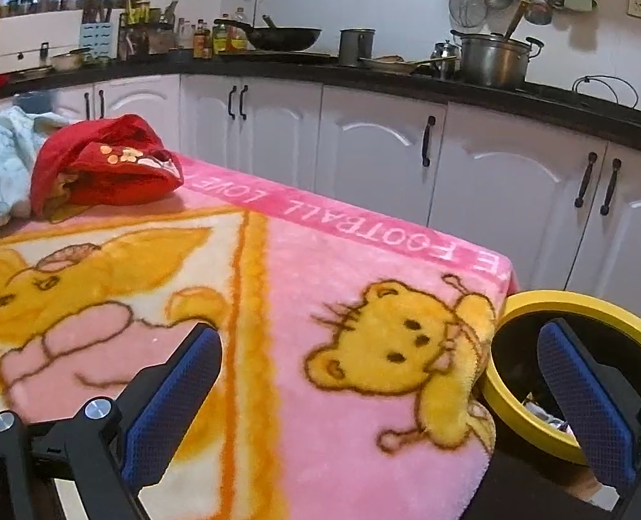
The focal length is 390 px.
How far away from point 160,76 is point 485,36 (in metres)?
1.303

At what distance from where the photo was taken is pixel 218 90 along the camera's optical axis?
4.509 ft

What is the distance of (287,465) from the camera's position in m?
0.196

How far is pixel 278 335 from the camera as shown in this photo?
0.299m

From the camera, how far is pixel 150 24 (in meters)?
1.658

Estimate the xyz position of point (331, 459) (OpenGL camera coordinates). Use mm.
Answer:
(3, -114, -202)

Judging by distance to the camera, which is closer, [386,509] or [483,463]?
[386,509]

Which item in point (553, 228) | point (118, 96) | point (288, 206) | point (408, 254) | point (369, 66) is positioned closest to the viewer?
point (408, 254)

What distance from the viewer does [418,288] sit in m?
0.368

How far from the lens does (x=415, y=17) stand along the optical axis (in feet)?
4.218

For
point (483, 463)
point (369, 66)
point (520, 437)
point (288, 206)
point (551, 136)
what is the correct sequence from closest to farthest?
point (483, 463) < point (520, 437) < point (288, 206) < point (551, 136) < point (369, 66)

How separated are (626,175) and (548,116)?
0.216 metres

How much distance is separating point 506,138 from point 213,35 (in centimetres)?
170.9

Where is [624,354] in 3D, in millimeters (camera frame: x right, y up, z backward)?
(389, -137, -384)

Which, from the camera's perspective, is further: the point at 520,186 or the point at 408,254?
the point at 520,186

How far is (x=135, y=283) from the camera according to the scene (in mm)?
341

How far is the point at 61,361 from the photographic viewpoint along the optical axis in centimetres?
24.1

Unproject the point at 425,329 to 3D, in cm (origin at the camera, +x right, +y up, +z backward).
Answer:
(8.6, -5.9, -31.1)

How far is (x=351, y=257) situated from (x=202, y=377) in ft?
1.061

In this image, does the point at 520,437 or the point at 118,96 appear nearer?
the point at 520,437

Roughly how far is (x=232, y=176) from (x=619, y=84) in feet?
3.782

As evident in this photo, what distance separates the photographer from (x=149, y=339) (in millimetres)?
278

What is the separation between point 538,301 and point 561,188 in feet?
1.431
